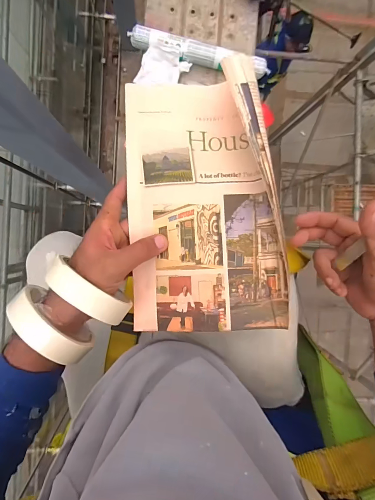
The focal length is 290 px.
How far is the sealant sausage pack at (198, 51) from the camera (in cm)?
73.0
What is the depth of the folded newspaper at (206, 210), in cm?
32.2
